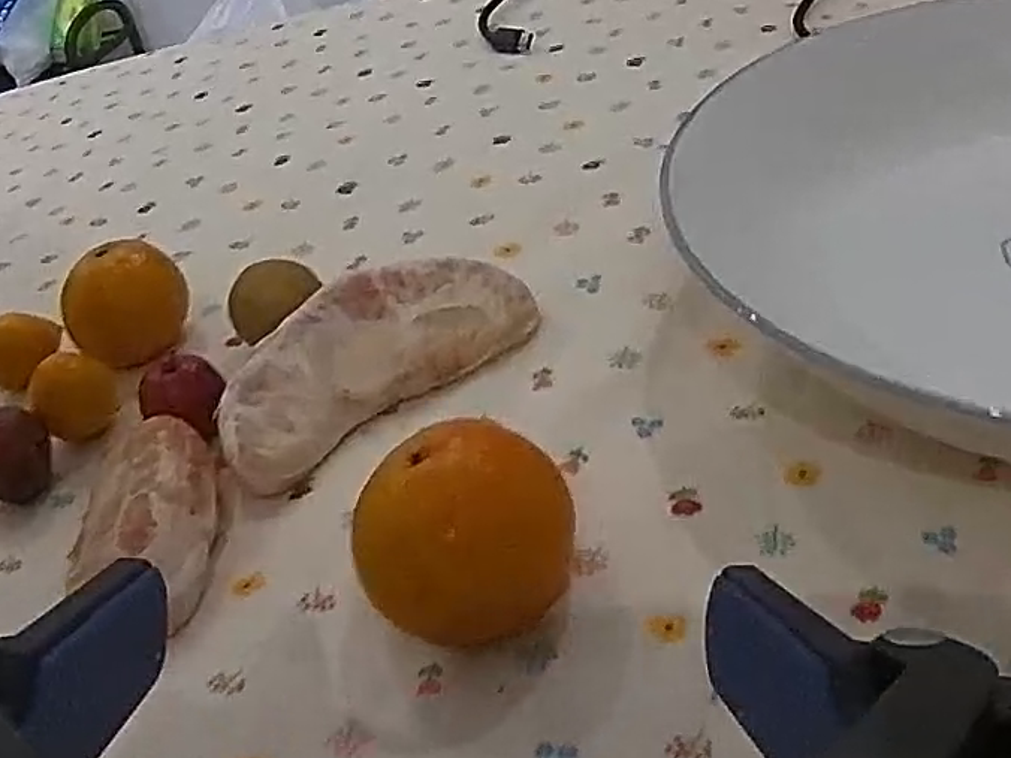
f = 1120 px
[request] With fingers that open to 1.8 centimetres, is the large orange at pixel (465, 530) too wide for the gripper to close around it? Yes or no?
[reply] Yes.
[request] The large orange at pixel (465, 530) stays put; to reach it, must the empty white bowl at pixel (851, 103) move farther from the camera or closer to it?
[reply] Closer.
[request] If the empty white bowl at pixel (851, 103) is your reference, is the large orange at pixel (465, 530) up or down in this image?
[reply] Down.
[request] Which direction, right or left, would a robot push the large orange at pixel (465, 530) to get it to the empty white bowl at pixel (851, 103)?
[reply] Right.
